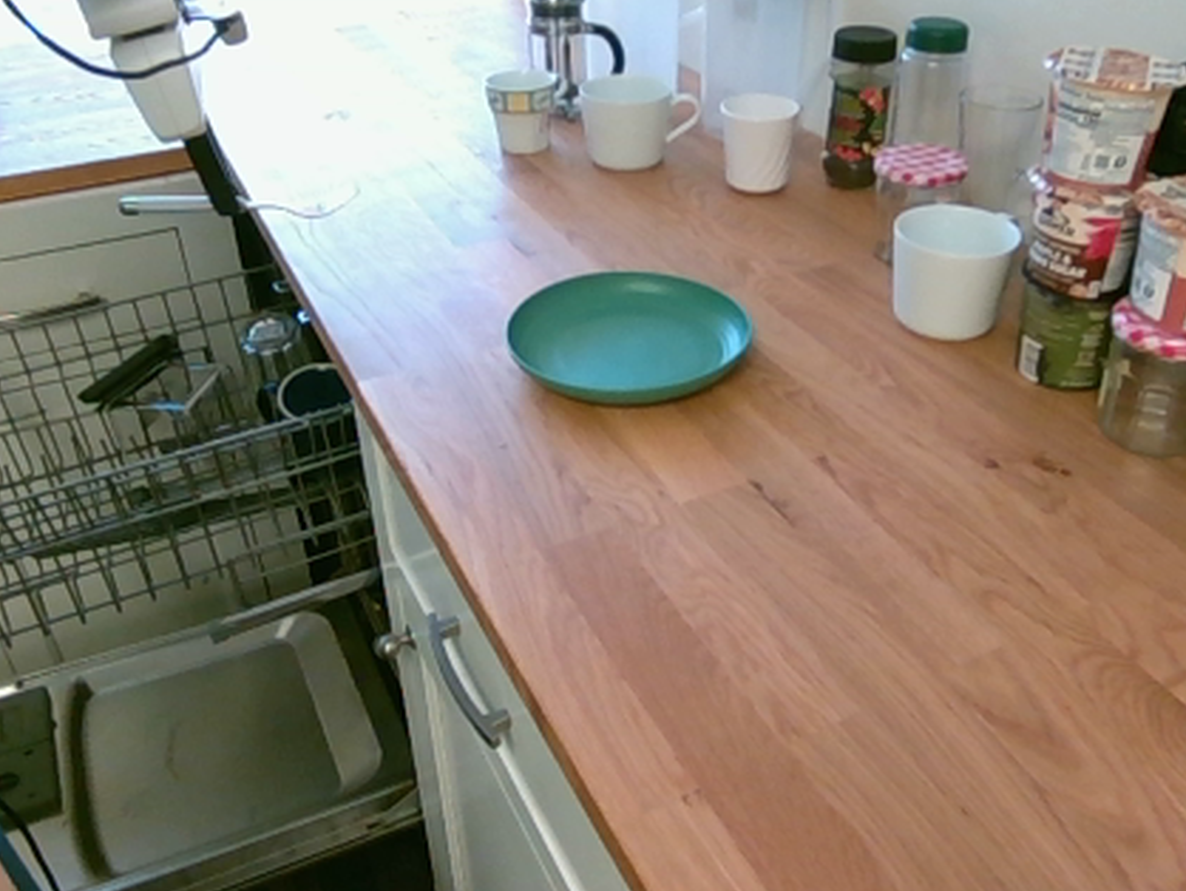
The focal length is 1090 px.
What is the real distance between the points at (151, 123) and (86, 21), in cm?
7.9
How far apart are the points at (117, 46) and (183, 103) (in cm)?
5.6
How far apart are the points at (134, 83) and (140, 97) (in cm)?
1.0
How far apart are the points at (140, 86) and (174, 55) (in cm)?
3.4
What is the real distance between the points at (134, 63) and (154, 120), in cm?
4.1
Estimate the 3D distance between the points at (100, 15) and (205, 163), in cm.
16.0
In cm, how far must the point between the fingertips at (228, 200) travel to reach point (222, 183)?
2.5
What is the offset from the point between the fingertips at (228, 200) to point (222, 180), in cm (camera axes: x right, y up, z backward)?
0.5, 1.3, 2.4
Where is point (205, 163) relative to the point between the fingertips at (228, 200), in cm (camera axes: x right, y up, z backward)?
-0.4, 2.4, 4.0
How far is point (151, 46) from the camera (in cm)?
79.3
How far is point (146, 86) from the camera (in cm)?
79.9
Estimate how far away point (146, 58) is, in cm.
79.2
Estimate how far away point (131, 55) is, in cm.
79.0
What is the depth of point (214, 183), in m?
0.932
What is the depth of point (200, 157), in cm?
91.3
